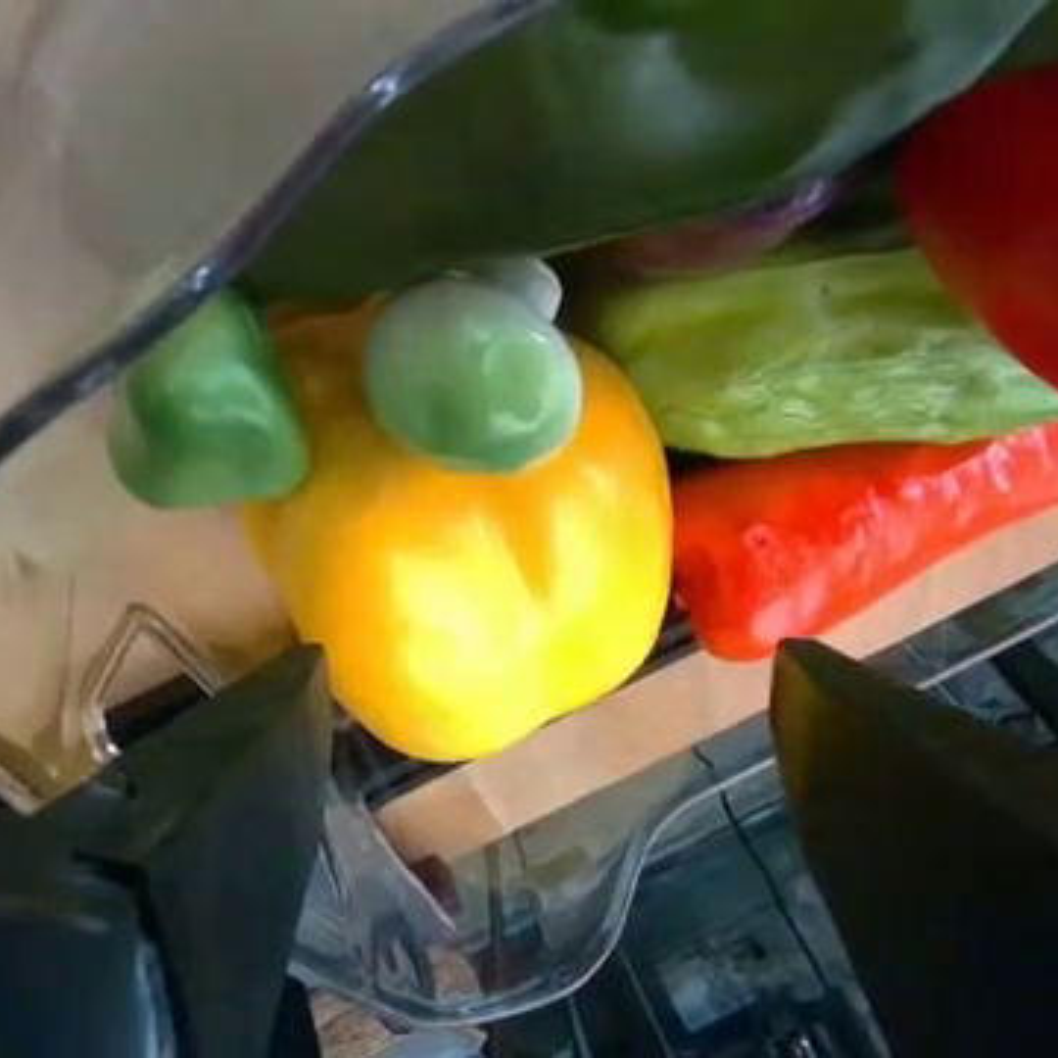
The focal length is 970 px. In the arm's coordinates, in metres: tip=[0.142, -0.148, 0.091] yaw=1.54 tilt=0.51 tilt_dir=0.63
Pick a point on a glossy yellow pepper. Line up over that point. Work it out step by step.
Glossy yellow pepper: at (471, 583)
Going straight down, the gripper lands at: (442, 488)
Offset right in the picture: about 0.002 m
Offset up in the picture: about -0.016 m
Picture right, in the arm's axes = (cos(yaw), sin(yaw)) = (cos(1.54), sin(1.54)) = (0.031, 1.000)
Picture up, in the arm's axes = (-sin(yaw), cos(yaw)) = (-1.000, 0.031)
Move = offset right * picture right + offset up * picture up = 0.002 * (0.031, 1.000) + (-0.016) * (-1.000, 0.031) = (0.016, 0.002) m
New position = tip + move = (0.142, -0.148) + (0.016, 0.002) = (0.158, -0.146) m
Length of the move = sqrt(0.016^2 + 0.002^2) = 0.016 m
Already lined up (within 0.02 m)? 0.016 < 0.02, so yes
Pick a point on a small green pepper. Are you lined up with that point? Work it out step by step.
Small green pepper: at (210, 451)
Going straight down, the gripper lands at: (442, 488)
Offset right in the picture: about -0.031 m
Offset up in the picture: about 0.016 m
Picture right, in the arm's axes = (cos(yaw), sin(yaw)) = (cos(1.54), sin(1.54)) = (0.031, 1.000)
Picture up, in the arm's axes = (-sin(yaw), cos(yaw)) = (-1.000, 0.031)
Move = offset right * picture right + offset up * picture up = -0.031 * (0.031, 1.000) + 0.016 * (-1.000, 0.031) = (-0.017, -0.031) m
New position = tip + move = (0.142, -0.148) + (-0.017, -0.031) = (0.125, -0.179) m
Length of the move = sqrt((-0.017)^2 + (-0.031)^2) = 0.035 m
Lined up (within 0.02 m)? 0.035 >= 0.02, so no
